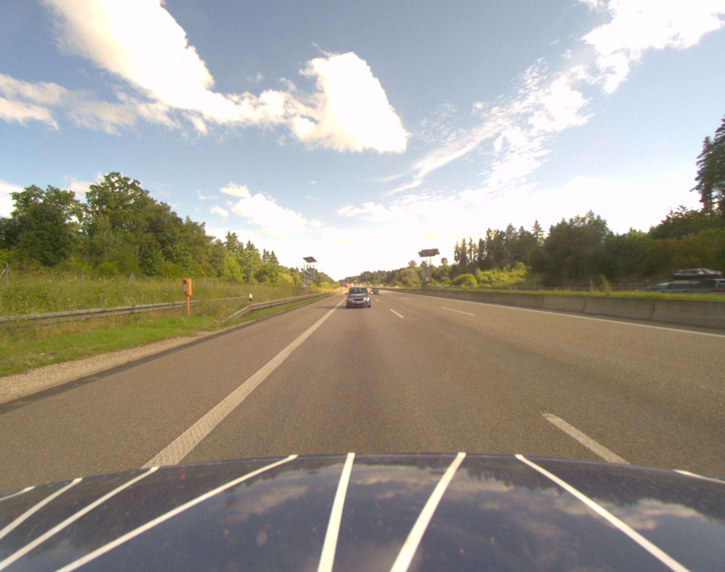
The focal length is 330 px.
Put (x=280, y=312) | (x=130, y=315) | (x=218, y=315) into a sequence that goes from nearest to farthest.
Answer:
(x=130, y=315) < (x=218, y=315) < (x=280, y=312)

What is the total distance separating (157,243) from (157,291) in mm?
49640

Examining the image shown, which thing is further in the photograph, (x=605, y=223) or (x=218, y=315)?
(x=605, y=223)

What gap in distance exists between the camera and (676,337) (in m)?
9.30

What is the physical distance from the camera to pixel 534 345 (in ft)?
28.0

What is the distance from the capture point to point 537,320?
45.7 feet

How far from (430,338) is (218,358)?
619 cm

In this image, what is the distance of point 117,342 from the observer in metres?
9.12

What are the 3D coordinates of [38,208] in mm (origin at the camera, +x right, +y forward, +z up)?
(-39318, 38406, 9374)

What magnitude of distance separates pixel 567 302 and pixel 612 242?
1488 inches

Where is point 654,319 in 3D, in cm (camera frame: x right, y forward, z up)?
(1026, 1187, -120)

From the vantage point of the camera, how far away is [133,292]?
18.2 meters

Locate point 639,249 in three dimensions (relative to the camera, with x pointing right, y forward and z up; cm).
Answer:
(3512, 4284, 455)

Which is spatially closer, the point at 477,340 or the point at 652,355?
the point at 652,355

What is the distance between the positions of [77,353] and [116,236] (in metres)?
55.4

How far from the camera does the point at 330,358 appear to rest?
7.68m

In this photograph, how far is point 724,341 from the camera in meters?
8.64

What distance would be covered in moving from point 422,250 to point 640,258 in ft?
90.4

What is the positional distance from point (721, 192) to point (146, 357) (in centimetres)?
10163

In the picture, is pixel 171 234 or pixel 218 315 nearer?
pixel 218 315

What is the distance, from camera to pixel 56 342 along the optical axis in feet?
27.7

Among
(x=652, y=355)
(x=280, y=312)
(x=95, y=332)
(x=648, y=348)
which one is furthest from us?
(x=280, y=312)

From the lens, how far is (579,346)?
8464 mm
